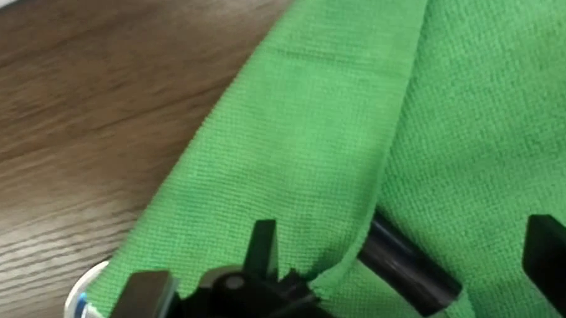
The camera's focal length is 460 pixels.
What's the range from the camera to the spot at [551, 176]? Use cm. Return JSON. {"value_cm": 17.7}
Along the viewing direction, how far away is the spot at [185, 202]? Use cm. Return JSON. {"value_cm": 20.3}
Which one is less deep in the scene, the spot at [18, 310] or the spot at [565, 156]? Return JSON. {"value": "spot at [565, 156]"}
